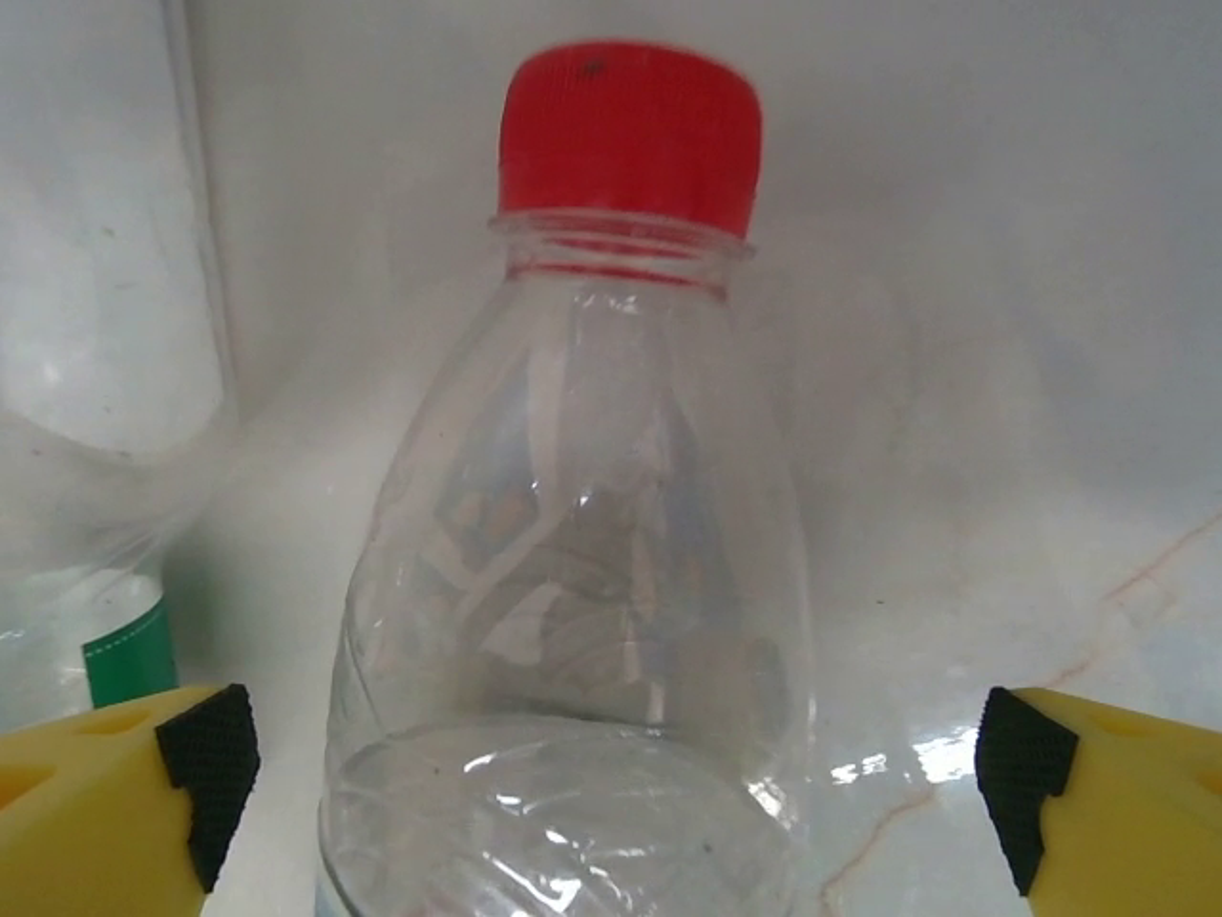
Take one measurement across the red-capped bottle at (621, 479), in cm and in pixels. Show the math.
True size ~ 7.0 cm
Edges: (386, 479), (791, 479)
Apparent size = 791 - 386 = 405 px
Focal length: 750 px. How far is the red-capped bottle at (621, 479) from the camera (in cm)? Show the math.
Depth = focal length * true size / apparent size = 750 * 7.0 / 405 = 13.0 cm
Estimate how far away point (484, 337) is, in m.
0.125
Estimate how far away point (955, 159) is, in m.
0.114
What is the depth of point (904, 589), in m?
0.126
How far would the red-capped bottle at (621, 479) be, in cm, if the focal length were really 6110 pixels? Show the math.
Depth = focal length * true size / apparent size = 6110 * 7.0 / 405 = 105.6 cm
